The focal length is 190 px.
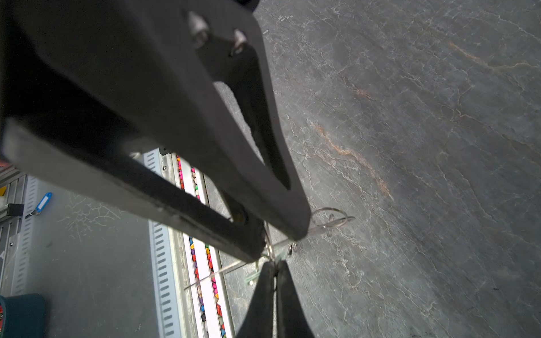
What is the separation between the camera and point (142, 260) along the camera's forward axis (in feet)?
1.256

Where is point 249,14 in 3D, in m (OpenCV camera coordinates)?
(-0.008, -0.053, 0.069)

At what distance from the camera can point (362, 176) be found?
0.313 metres

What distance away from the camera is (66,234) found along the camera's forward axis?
453 millimetres

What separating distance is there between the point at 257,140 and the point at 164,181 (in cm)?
3.7

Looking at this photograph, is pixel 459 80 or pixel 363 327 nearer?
pixel 363 327

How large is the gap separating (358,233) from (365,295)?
3.01 inches

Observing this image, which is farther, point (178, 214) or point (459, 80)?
point (459, 80)

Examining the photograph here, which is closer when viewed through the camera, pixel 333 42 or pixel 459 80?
pixel 459 80

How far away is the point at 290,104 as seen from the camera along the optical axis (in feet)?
1.258

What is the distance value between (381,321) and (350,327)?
4.2 centimetres

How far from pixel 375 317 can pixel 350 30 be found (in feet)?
1.561

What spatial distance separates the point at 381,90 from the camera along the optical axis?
34.1cm

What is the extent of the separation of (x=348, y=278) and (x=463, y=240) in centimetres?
16.0

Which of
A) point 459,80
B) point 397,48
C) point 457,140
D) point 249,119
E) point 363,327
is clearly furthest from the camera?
point 397,48

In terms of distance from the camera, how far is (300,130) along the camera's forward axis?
0.363 metres

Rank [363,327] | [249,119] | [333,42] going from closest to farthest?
[249,119] → [363,327] → [333,42]

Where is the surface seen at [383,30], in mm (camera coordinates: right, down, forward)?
(224, -258, 370)

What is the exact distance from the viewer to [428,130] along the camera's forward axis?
0.303 meters

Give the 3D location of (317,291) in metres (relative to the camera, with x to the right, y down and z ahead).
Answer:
(0.069, 0.170, 0.290)

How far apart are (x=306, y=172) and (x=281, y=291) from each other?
0.904 feet

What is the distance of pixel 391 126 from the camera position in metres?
0.321

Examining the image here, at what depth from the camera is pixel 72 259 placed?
428 millimetres
